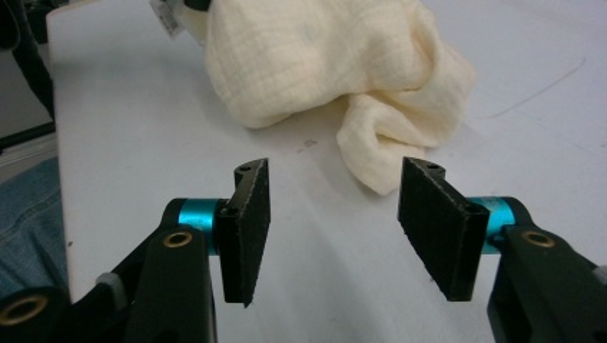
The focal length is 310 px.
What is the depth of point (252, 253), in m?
0.084
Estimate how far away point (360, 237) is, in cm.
16.9
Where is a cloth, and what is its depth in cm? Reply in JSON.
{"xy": [298, 53], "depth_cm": 18.8}
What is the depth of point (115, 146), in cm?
23.7
